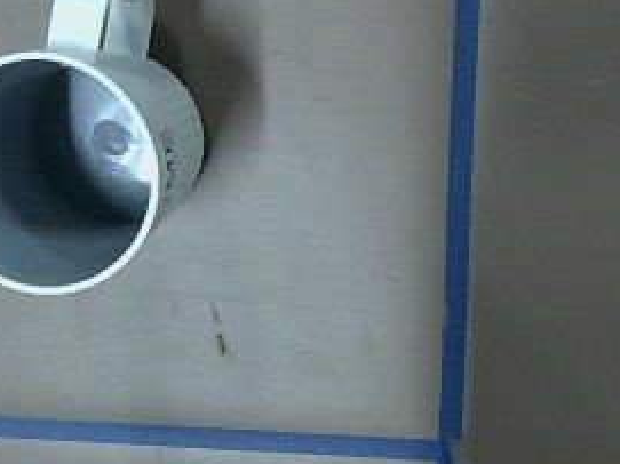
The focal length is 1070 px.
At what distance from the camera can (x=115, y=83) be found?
0.348 m

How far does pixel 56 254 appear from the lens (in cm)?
39.8

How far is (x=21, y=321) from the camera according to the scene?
1.547ft

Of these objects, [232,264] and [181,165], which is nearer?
[181,165]

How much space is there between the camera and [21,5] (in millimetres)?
437

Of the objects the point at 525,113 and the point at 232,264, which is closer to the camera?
the point at 525,113

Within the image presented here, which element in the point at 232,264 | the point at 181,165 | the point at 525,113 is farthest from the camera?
the point at 232,264

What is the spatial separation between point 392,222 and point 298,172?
44 millimetres

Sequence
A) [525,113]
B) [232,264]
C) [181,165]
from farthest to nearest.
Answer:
[232,264], [525,113], [181,165]

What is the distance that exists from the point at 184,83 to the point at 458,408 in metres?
0.180

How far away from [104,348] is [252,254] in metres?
0.079

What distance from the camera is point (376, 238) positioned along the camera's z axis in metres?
0.446

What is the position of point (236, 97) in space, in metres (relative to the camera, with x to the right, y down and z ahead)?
(-0.030, -0.056, 0.438)

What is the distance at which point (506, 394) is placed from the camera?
45.7 cm

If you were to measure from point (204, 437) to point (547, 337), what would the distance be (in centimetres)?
15.5

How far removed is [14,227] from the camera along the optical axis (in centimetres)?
40.2

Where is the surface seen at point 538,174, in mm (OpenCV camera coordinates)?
(93, -23, 433)

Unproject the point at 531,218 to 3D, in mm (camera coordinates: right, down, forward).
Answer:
(91, -6, 438)

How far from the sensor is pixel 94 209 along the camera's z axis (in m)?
0.451

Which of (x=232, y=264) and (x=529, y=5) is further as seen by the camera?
(x=232, y=264)

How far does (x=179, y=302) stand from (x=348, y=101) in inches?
4.48

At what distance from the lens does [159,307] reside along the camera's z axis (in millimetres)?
464

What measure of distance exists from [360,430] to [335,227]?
9.1 centimetres
